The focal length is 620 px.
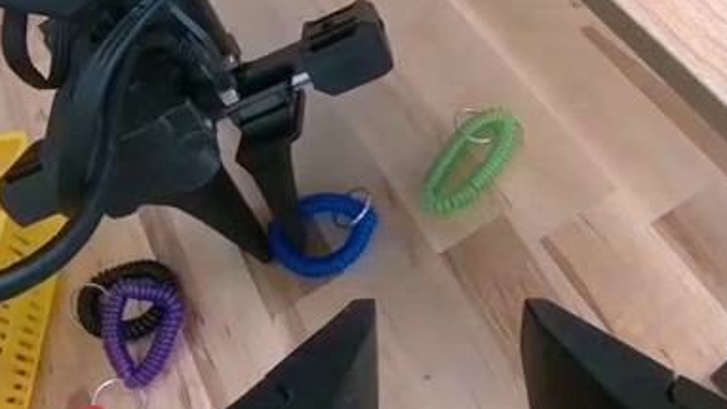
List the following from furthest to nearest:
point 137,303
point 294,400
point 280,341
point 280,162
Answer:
1. point 137,303
2. point 280,341
3. point 280,162
4. point 294,400

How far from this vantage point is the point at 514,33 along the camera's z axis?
1.149 ft

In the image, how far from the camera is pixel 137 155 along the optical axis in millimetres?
215

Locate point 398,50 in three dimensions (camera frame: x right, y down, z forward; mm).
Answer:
(22, -91, 369)

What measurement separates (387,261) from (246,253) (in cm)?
7.9

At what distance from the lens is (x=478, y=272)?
0.968ft

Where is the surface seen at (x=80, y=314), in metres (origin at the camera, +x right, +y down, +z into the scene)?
(-0.150, 0.059, 0.338)

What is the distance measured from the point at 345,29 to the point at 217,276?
0.155m

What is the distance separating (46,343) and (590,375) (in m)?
0.343

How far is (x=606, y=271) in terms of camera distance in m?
0.278

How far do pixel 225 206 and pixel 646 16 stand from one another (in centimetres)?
20.2

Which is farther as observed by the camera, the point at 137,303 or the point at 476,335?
the point at 137,303

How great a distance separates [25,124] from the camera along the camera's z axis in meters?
0.425

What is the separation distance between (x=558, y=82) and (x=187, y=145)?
0.665 ft

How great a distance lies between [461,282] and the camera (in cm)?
29.5

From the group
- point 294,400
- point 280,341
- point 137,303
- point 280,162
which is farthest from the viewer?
point 137,303

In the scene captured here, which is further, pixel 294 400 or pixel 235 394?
pixel 235 394

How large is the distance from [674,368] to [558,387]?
0.203 metres

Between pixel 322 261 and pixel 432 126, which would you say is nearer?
pixel 322 261

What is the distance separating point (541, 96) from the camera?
32.7 cm

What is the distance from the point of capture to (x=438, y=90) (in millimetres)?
347

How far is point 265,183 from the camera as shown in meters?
0.290

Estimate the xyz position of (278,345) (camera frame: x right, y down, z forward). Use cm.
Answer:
(-4.1, 7.0, 30.8)
